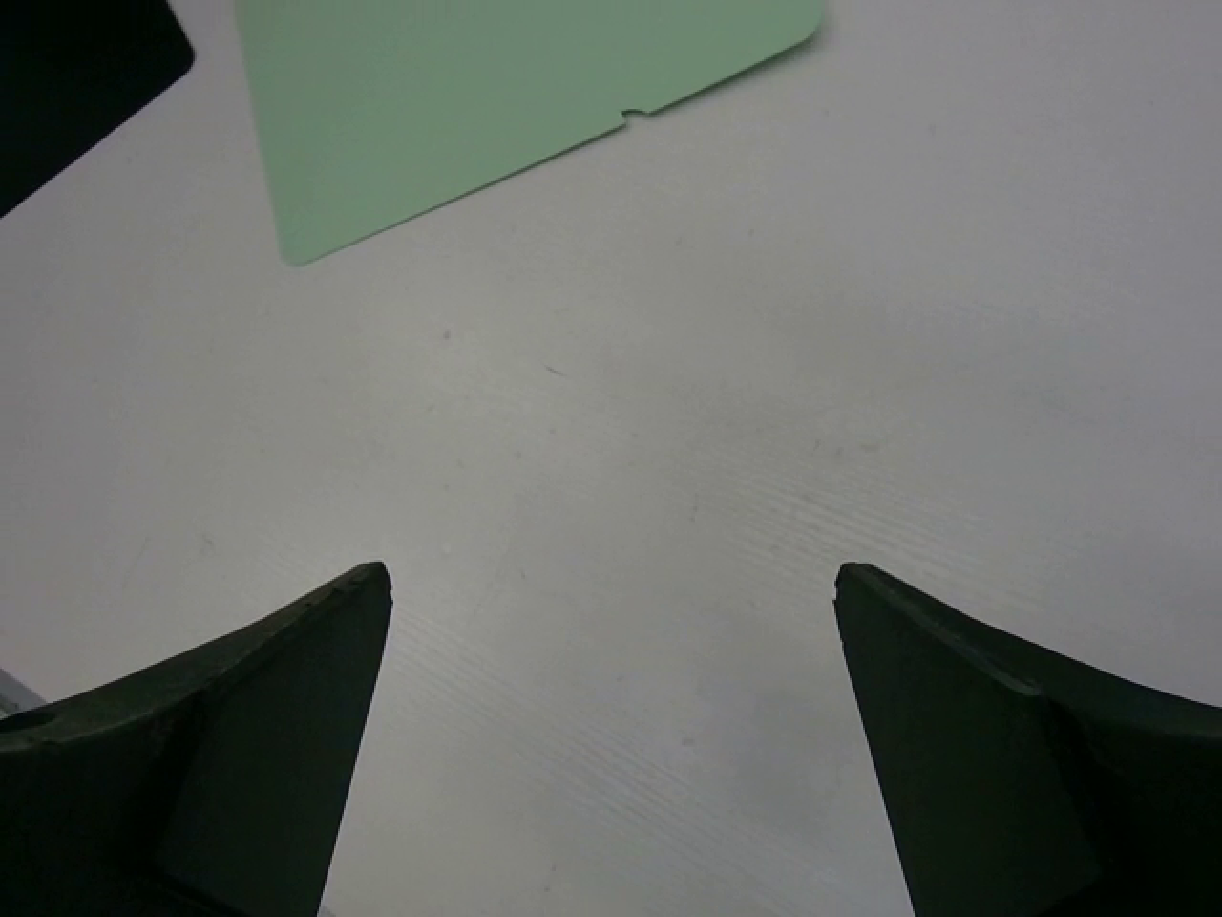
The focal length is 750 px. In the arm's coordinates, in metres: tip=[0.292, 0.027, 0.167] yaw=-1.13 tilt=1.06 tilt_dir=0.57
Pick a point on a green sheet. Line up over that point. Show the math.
Green sheet: at (396, 106)
Where the gripper would land: (716, 602)
Gap right in the picture: about -0.168 m
Gap up in the picture: about 0.275 m
Picture right, in the arm's axes = (cos(yaw), sin(yaw)) = (cos(-1.13), sin(-1.13)) = (0.427, -0.904)
Picture up, in the arm's axes = (-sin(yaw), cos(yaw)) = (0.904, 0.427)
Move = gap right * picture right + gap up * picture up = -0.168 * (0.427, -0.904) + 0.275 * (0.904, 0.427) = (0.177, 0.269) m
New position = tip + move = (0.292, 0.027) + (0.177, 0.269) = (0.469, 0.296) m
Distance to move = sqrt(0.177^2 + 0.269^2) = 0.322 m
Already lined up (within 0.02 m)? 0.322 >= 0.02, so no
